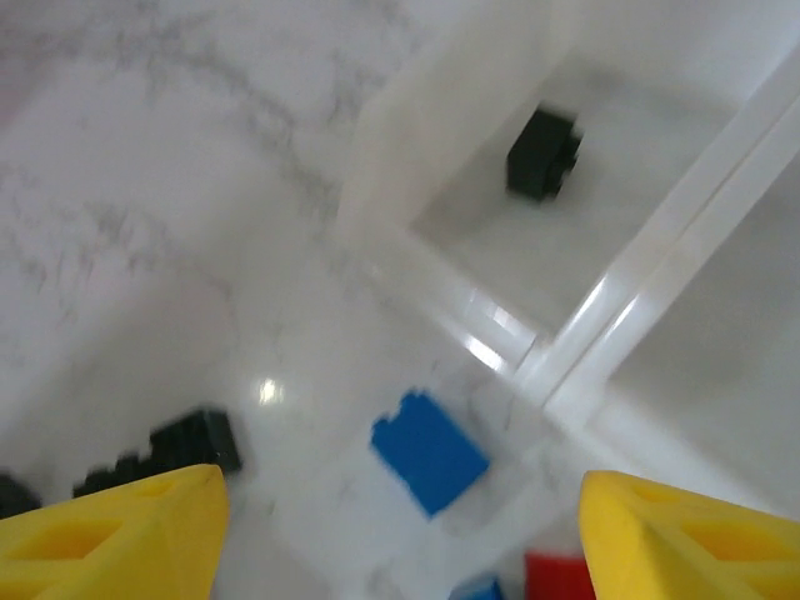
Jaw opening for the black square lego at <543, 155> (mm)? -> 28
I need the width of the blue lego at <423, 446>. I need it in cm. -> 3.9
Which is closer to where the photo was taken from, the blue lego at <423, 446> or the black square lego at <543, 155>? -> blue lego
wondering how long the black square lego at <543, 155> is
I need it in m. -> 0.040
